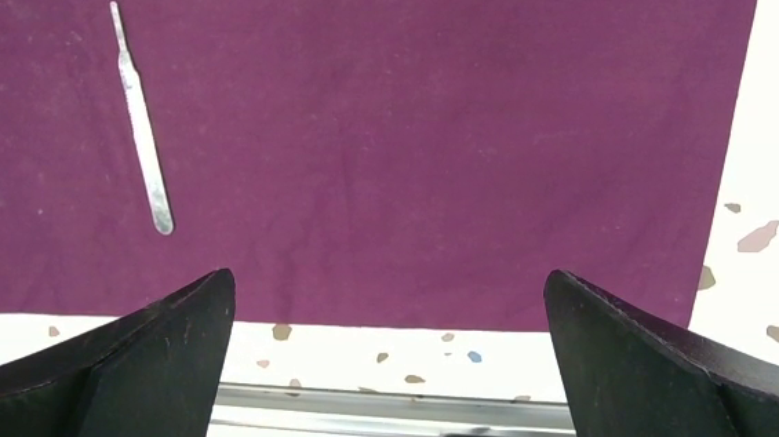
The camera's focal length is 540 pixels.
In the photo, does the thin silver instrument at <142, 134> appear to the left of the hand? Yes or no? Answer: yes
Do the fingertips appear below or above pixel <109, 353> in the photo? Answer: above
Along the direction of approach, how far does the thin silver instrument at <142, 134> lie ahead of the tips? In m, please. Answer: 0.135 meters
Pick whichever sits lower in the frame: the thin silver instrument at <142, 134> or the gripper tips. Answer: the gripper tips
